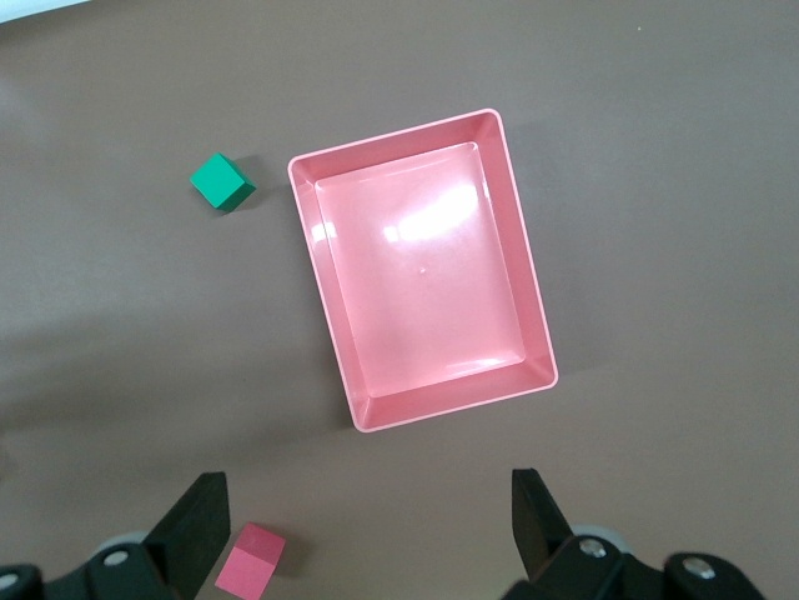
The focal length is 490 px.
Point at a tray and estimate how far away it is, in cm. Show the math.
Pixel: (538, 339)
Edge pixels: (391, 134), (460, 409)
Apparent span = sqrt((460 - 391)^2 + (409 - 134)^2) = 284 px
Actual span: about 32.3 cm
Depth = focal length * actual span / apparent span = 490 * 32.3 / 284 = 55.7 cm
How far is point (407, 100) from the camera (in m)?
0.616
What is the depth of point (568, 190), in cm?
62.7
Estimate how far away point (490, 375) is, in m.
0.629
